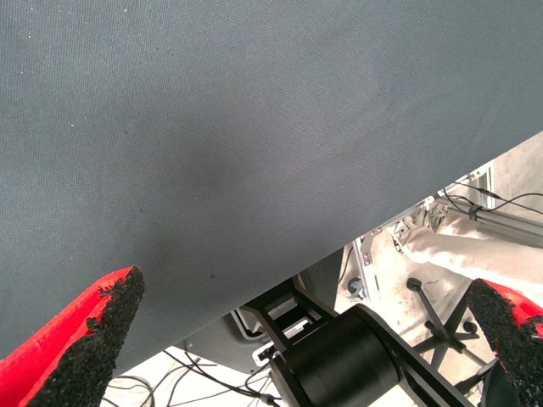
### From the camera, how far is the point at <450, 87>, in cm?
approximately 21.8 cm

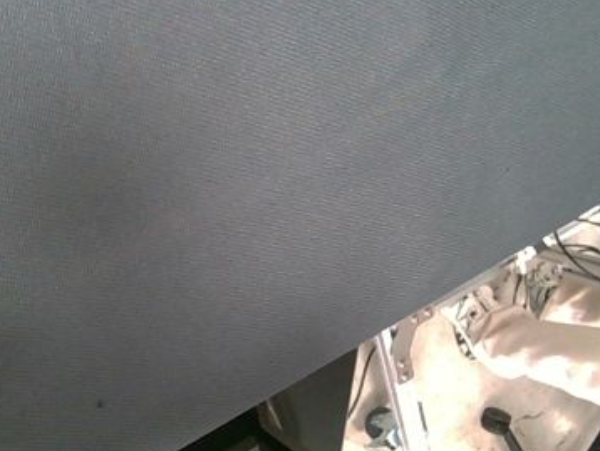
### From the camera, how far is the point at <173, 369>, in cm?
approximately 18.4 cm

